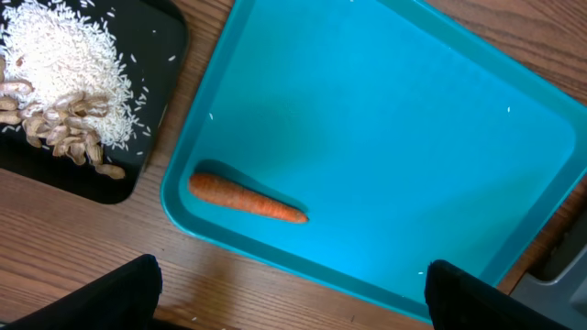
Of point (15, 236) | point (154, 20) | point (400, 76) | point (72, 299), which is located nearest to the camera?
point (72, 299)

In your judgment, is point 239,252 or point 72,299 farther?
point 239,252

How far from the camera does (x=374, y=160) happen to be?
0.318 m

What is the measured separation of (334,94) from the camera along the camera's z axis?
0.963ft

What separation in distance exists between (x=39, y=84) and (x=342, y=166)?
0.960 ft

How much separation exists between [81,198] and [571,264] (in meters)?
0.552

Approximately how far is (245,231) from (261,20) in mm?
215

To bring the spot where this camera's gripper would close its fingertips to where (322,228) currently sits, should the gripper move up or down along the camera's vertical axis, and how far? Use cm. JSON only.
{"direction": "down", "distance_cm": 3.7}

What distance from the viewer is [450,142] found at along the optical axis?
1.047 ft

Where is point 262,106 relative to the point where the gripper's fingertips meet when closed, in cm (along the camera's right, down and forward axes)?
(-3.0, -9.1, 19.6)

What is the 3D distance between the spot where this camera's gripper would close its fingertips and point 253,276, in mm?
281

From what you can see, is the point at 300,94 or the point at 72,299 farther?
the point at 300,94

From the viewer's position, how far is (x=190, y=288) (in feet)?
1.156

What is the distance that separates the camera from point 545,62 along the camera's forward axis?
0.304 m

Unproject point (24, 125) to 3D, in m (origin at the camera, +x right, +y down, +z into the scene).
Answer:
(-0.249, -0.038, 0.272)

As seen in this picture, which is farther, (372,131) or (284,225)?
(284,225)

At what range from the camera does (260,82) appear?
284 millimetres

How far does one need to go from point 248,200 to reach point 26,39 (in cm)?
23.8

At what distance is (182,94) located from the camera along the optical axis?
0.285 m

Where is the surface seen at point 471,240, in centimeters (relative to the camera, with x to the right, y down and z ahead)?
(21.6, 9.1, 36.0)

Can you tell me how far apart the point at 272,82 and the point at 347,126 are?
3.40 inches

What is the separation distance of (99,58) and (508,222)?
473mm

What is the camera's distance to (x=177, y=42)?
26.8cm

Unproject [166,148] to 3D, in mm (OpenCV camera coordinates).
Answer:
(-129, -17, 299)

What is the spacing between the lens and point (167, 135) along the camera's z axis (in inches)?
11.61

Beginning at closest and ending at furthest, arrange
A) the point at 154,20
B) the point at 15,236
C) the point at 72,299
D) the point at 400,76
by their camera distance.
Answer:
the point at 72,299
the point at 154,20
the point at 400,76
the point at 15,236

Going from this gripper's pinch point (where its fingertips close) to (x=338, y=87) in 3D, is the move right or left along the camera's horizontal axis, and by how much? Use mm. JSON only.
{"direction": "right", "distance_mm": 45}
